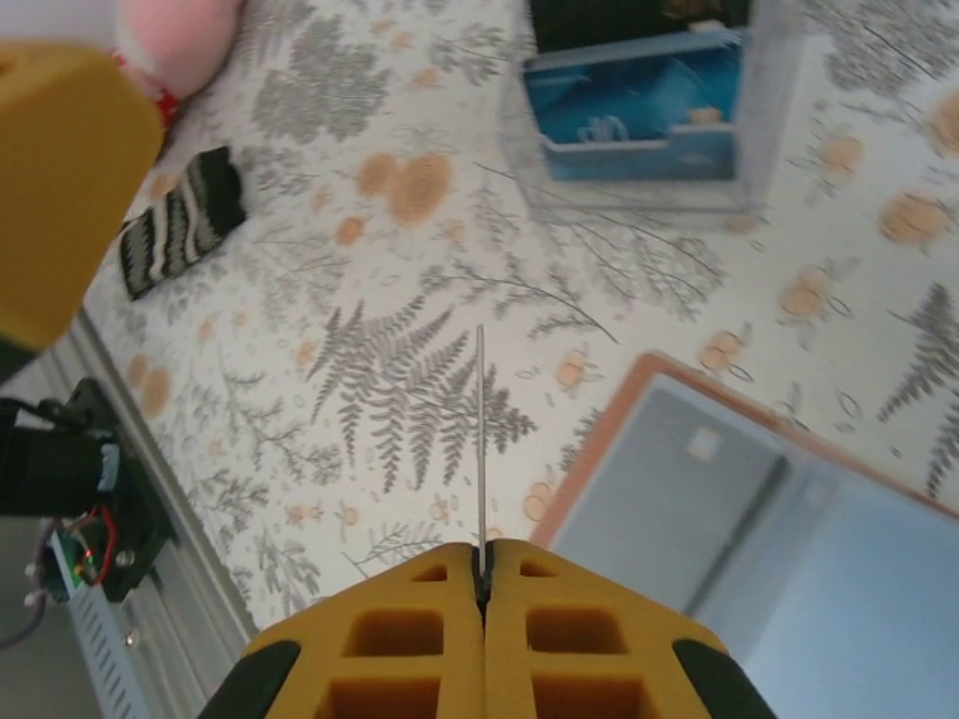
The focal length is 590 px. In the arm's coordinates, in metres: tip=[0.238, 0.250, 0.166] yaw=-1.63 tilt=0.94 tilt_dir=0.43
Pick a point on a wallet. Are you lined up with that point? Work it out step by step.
Wallet: pixel (751, 511)
Spot straight below the gripper: (704, 567)
Error right in the picture: about 0.018 m
Error up in the picture: about 0.018 m
Picture right, in the arm's axes = (cos(yaw), sin(yaw)) = (cos(-1.63), sin(-1.63)) = (-0.059, -0.998)
Picture up, in the arm's axes = (-sin(yaw), cos(yaw)) = (0.998, -0.059)
Move = error right * picture right + error up * picture up = 0.018 * (-0.059, -0.998) + 0.018 * (0.998, -0.059) = (0.017, -0.019) m
New position = tip + move = (0.238, 0.250) + (0.017, -0.019) = (0.255, 0.231) m
Distance to move = sqrt(0.017^2 + (-0.019)^2) = 0.025 m
Lined up (within 0.02 m)? 0.025 >= 0.02, so no
